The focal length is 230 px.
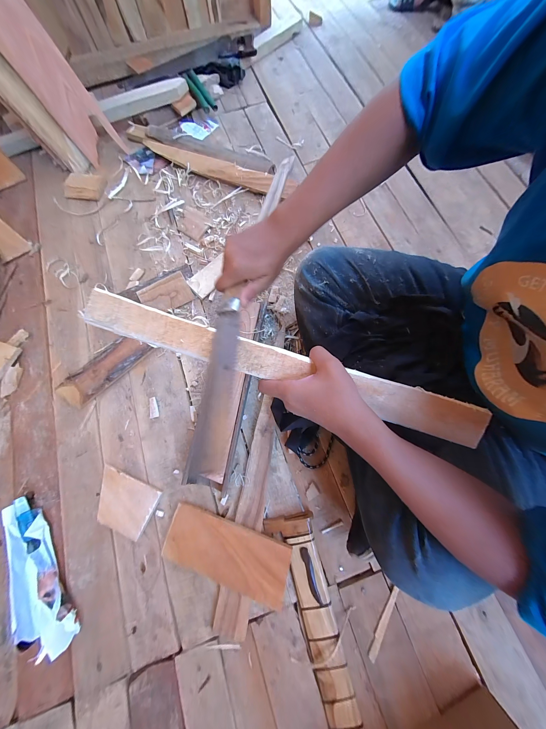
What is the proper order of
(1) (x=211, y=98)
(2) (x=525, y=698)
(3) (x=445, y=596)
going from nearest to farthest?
(3) (x=445, y=596) < (2) (x=525, y=698) < (1) (x=211, y=98)

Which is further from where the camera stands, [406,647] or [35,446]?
[35,446]

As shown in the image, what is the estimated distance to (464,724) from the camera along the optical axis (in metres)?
0.36

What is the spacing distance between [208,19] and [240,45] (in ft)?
0.76

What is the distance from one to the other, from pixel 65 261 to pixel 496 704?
1286mm

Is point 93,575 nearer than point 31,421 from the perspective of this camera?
Yes

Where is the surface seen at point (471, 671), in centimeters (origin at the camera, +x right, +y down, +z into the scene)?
(34.5, 53.2, 40.4)

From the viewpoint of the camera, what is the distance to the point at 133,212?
2.331ft

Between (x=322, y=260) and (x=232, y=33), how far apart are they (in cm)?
115.5

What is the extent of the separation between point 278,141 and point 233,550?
3.712ft

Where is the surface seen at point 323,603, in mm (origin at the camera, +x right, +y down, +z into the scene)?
(91, 427, 418)

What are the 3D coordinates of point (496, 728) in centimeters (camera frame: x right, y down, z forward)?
(33.1, 53.9, 34.5)

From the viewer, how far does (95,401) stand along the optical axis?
548 millimetres

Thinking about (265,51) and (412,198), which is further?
(265,51)

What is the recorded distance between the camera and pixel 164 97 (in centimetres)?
76.5

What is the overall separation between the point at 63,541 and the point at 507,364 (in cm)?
81.5

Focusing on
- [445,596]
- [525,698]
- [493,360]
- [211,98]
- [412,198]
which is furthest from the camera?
[211,98]

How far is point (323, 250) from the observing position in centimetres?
42.2

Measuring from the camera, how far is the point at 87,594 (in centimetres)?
43.8

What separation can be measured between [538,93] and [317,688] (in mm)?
812

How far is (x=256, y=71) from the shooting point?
2.844 ft

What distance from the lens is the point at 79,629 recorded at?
407 millimetres

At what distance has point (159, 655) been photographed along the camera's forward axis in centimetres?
41.6
